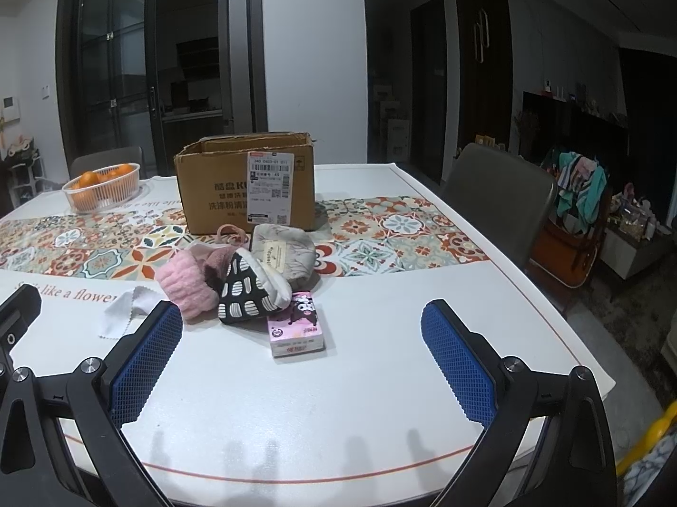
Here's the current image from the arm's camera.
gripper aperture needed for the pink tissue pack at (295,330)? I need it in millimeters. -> It's about 50 millimeters across.
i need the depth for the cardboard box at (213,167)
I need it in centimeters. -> Its depth is about 46.0 centimeters.
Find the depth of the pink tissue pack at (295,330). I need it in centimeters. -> Roughly 27.0 centimeters.
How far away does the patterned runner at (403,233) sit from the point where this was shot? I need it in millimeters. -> I'd estimate 498 millimeters.
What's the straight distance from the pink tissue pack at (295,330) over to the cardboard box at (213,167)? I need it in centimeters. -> Somewhere around 30.2 centimeters.
